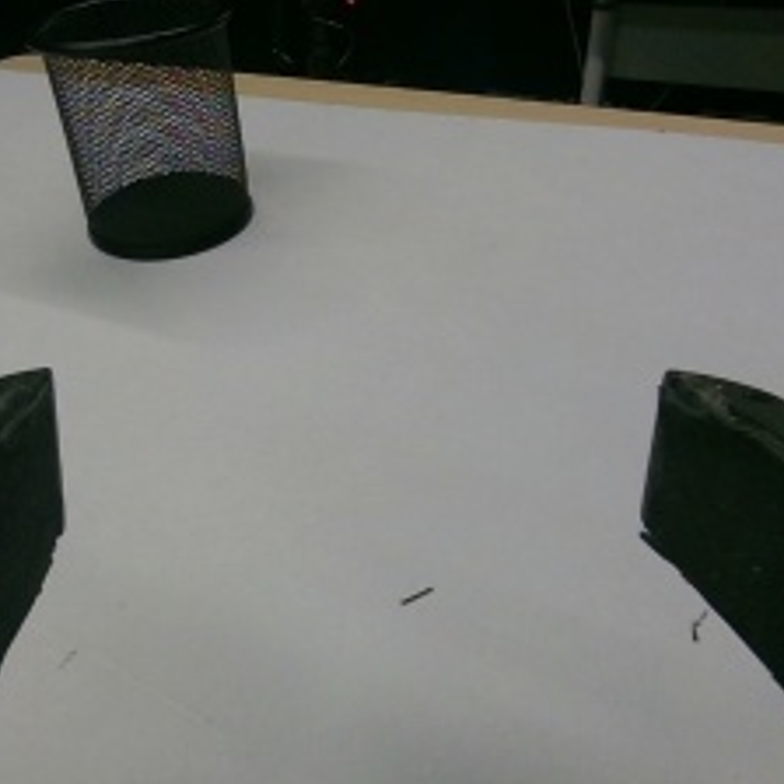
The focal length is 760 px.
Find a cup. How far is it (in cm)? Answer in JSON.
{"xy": [134, 47], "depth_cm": 29.5}
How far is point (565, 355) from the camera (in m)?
0.274
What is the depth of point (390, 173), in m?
0.404
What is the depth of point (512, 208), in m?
0.362
